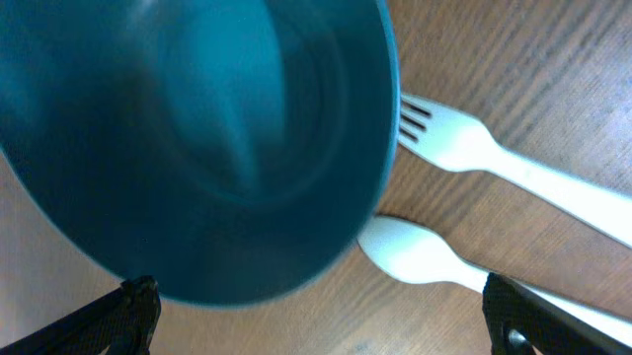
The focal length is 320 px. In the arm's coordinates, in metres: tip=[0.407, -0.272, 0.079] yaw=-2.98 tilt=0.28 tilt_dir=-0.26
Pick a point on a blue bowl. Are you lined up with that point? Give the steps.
Blue bowl: at (200, 111)
Spot straight below the gripper: (331, 248)
Gap right in the image ~ -0.086 m
Gap up in the image ~ 0.041 m
Image right, in the arm's axes = (cos(yaw), sin(yaw)) = (cos(-2.98), sin(-2.98)) = (-0.987, -0.161)
Image up, in the arm's axes = (-sin(yaw), cos(yaw)) = (0.161, -0.987)
Move = gap right * image right + gap up * image up = -0.086 * (-0.987, -0.161) + 0.041 * (0.161, -0.987) = (0.091, -0.027) m
Goal = tip + move = (0.407, -0.272) + (0.091, -0.027) = (0.498, -0.299) m
Length of the move = sqrt(0.091**2 + (-0.027)**2) = 0.095 m
Lined up (within 0.02 m)? 0.095 >= 0.02, so no
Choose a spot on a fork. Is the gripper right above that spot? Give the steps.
Fork: at (444, 134)
Spot straight below the gripper: (331, 248)
Gap right in the image ~ 0.040 m
Gap up in the image ~ 0.036 m
Image right, in the arm's axes = (cos(yaw), sin(yaw)) = (cos(-2.98), sin(-2.98)) = (-0.987, -0.161)
Image up, in the arm's axes = (-sin(yaw), cos(yaw)) = (0.161, -0.987)
Move = gap right * image right + gap up * image up = 0.040 * (-0.987, -0.161) + 0.036 * (0.161, -0.987) = (-0.034, -0.042) m
Goal = tip + move = (0.407, -0.272) + (-0.034, -0.042) = (0.373, -0.314) m
Length of the move = sqrt((-0.034)**2 + (-0.042)**2) = 0.054 m
Lined up (within 0.02 m)? 0.054 >= 0.02, so no
